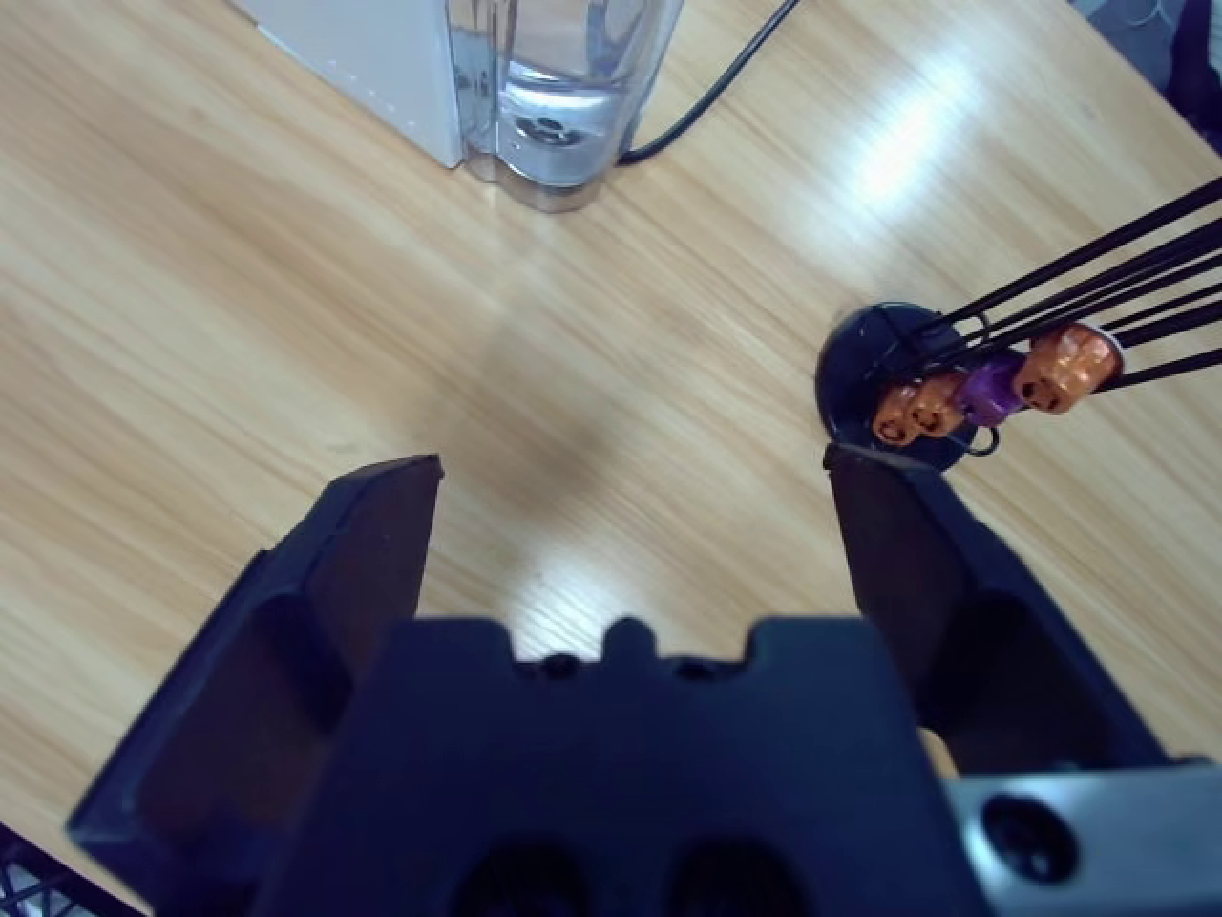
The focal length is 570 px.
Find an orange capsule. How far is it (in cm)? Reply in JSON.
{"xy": [1072, 362], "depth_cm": 21.2}
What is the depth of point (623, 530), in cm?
31.0
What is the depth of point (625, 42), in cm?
20.9
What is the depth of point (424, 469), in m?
0.113
